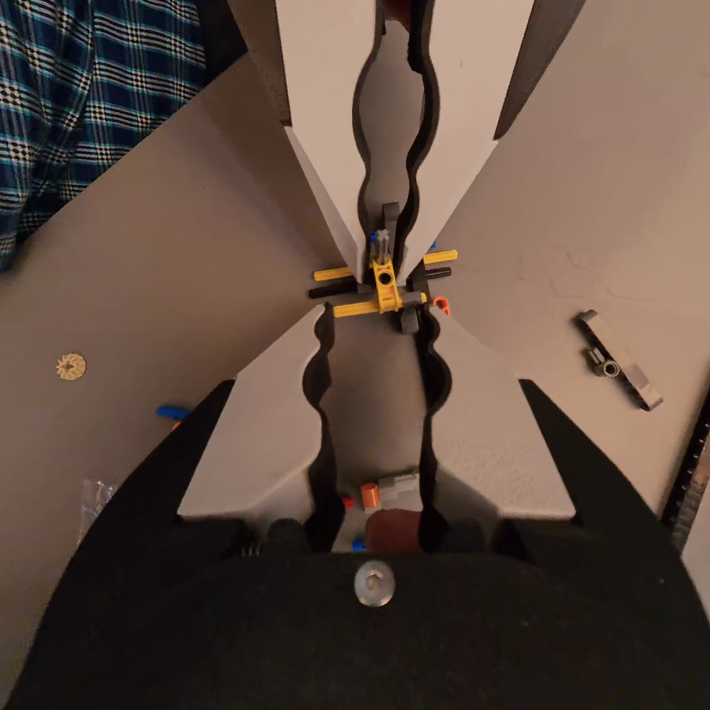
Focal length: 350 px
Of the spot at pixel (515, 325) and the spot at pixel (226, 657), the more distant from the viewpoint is the spot at pixel (515, 325).
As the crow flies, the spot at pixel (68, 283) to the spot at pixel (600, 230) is 10.7 in.
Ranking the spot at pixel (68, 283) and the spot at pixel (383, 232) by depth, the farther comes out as the spot at pixel (68, 283).
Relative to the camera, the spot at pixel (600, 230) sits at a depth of 6.7 in.
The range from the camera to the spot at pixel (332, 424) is 6.8 in.
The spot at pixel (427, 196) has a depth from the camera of 4.5 in.
